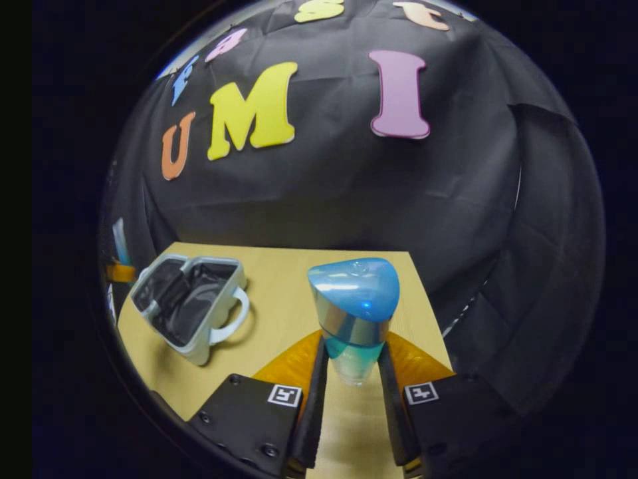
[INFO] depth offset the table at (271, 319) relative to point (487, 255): -7.3 inches
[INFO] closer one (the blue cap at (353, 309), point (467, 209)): the blue cap at (353, 309)
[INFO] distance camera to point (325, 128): 22.0 inches
